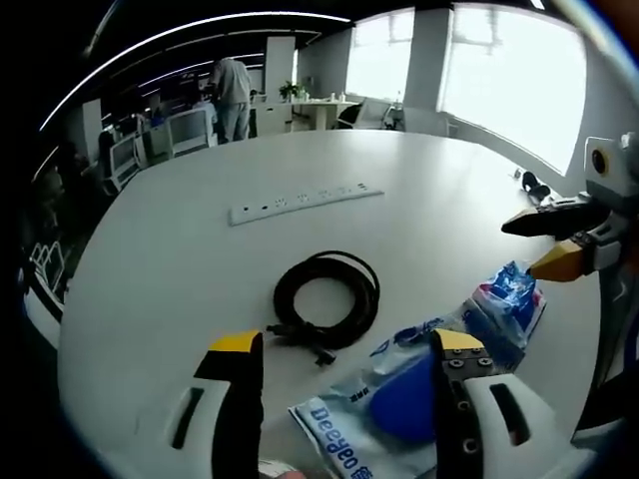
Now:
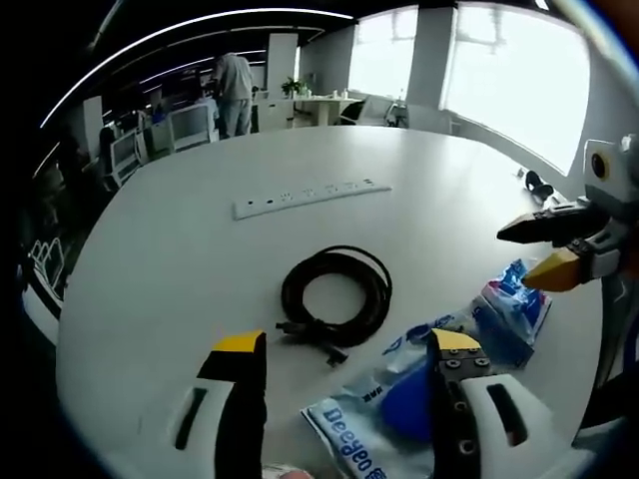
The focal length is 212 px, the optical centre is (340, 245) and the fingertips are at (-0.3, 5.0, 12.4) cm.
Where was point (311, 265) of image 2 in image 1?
[302, 270]
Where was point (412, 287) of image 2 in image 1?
[409, 290]
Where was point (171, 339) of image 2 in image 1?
[169, 342]
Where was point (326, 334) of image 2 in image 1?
[316, 337]
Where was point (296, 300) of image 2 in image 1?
[287, 304]
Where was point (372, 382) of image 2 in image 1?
[360, 383]
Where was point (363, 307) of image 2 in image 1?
[352, 311]
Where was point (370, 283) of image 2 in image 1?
[360, 287]
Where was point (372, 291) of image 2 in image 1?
[362, 295]
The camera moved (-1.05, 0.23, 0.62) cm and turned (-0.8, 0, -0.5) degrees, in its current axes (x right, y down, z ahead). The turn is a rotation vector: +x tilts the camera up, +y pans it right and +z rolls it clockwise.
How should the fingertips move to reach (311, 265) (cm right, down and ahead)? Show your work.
In image 1: (302, 270)
Lens distortion: small
Corrected for the turn = (302, 270) rotated by (0.8, 0, 0.5) degrees = (302, 267)
Parallax in x = 302 − 311 = -9 px, too small to triangulate
Depth ≈ 22.7 cm
Right of the camera = (x − centre x) × depth / focal length = (311 − 340) × 22.7 / 212 = -3.1 cm
Down from the camera = (y − centre y) × depth / focal length = (265 − 245) × 22.7 / 212 = 2.1 cm
Offset = (right, down, depth) − fingertips = (-3.1, 2.1, 22.7) − (-0.3, 5.0, 12.4) = (-2.8, -2.9, 10.3) cm
Between the fingers? no
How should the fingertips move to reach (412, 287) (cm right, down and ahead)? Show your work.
In image 1: (409, 290)
Lens distortion: small
Corrected for the turn = (409, 290) rotated by (0.8, 0, 0.5) degrees = (408, 288)
Parallax in x = 408 − 412 = -4 px, too small to triangulate
Depth ≈ 22.5 cm
Right of the camera ≈ 8.2 cm
Down from the camera ≈ 4.8 cm
Offset = (right, down, depth) − fingertips = (8.2, 4.8, 22.5) − (-0.3, 5.0, 12.4) = (8.5, -0.2, 10.1) cm
Between the fingers? no
